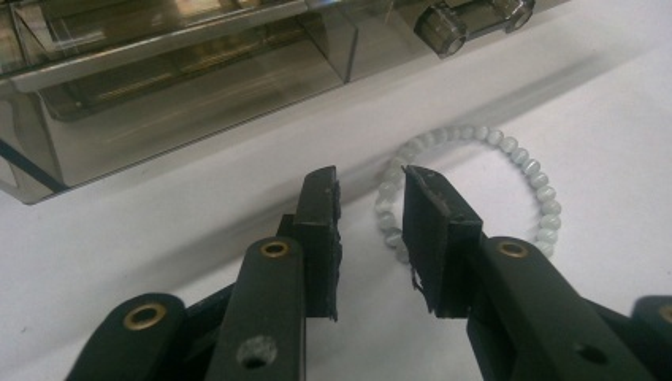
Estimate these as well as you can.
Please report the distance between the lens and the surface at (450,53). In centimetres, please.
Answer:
8.9
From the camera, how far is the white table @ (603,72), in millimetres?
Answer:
162
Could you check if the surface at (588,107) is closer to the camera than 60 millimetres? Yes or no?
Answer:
No.
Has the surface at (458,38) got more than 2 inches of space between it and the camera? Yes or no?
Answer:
Yes.
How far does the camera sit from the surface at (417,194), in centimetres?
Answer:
8.5
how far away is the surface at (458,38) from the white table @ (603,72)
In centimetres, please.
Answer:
12.4
